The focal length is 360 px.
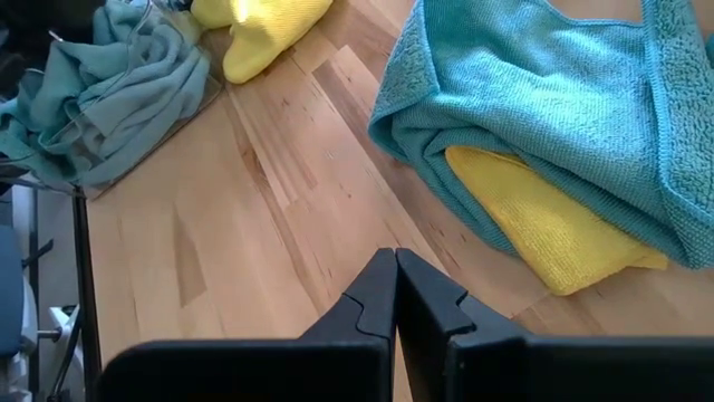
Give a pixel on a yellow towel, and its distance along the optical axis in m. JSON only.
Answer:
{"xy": [548, 223], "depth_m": 0.202}

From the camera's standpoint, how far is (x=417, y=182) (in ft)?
0.89

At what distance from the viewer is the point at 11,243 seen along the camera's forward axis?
3.915ft

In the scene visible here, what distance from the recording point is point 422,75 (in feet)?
0.75

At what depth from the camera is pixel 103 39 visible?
0.33m

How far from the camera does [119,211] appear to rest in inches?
15.91

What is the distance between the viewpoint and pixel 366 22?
35.1 centimetres

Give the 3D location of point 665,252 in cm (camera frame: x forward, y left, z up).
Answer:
(17.7, -14.8, -2.5)

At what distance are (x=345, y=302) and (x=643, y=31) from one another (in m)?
0.27

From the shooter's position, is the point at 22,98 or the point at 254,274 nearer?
the point at 254,274

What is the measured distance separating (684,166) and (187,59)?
0.42 m

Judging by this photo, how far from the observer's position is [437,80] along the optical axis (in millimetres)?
240

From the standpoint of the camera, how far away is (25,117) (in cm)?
34.0

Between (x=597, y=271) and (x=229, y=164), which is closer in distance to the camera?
(x=597, y=271)

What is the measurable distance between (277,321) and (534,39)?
27.0 cm

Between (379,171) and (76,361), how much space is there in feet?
1.11

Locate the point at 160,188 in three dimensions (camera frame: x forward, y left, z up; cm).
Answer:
(38.9, 22.1, 1.5)

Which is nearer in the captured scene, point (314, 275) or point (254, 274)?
point (314, 275)
